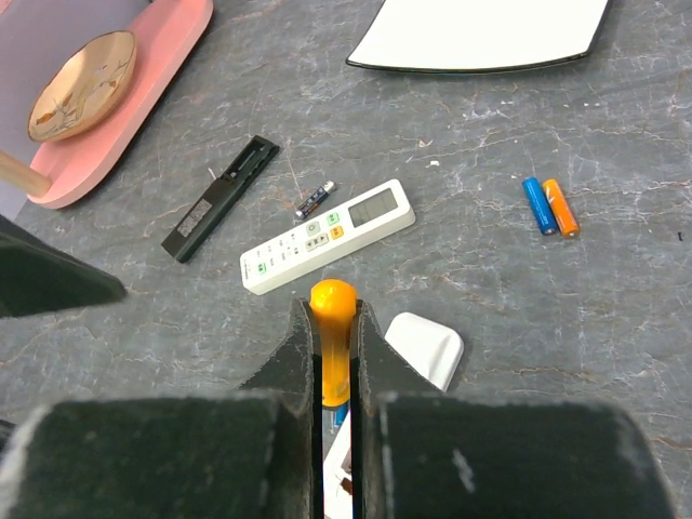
camera to the black bar located at column 222, row 198 distance pls
Give it in cm. Roughly is fine. Say it as you would aloud.
forty-one centimetres
Is the point at column 134, row 84 or the point at column 544, row 384 the nearer one?
the point at column 544, row 384
Which is further off, the point at column 398, row 165 or the point at column 123, row 36?
the point at column 123, row 36
What's the range from the camera to the point at column 557, row 180? Give it in cm. Roughly is fine. Say it as you would aloud.
twenty-nine centimetres
Looking at this photo, what's the depth of the point at column 458, row 50? Give it in cm. Roughly is fine. Say it as you would aloud.
thirty-seven centimetres
What is the depth value of the point at column 216, row 417? Give it in cm. Roughly is fine. Say it as you would aloud.
three centimetres
